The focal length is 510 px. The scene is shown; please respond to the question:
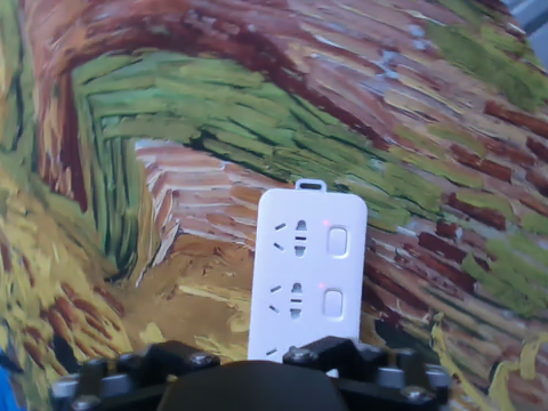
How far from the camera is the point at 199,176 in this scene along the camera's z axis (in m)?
0.354

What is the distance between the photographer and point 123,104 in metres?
0.354

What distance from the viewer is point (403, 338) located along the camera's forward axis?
0.355 meters

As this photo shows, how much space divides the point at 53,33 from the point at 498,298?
1.166 feet

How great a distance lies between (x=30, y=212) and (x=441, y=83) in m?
0.296

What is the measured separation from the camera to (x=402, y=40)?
35.8 cm

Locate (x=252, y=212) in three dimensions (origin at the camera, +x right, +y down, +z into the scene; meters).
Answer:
(-0.015, 0.005, 0.353)

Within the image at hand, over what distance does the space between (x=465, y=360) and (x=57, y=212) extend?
0.296 m

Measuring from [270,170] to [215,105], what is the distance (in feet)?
0.194

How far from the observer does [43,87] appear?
353 millimetres

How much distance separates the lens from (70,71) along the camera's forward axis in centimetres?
35.4

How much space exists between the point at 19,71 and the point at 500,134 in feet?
1.095

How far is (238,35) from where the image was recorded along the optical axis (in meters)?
0.356

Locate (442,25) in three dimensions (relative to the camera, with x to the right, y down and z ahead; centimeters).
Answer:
(11.6, -12.4, 35.9)

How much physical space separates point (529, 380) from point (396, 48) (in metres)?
0.243

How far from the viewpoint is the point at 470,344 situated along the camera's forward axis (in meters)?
0.356

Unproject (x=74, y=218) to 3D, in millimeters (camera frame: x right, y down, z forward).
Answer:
(-137, 9, 352)

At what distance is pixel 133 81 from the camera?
35.4 cm
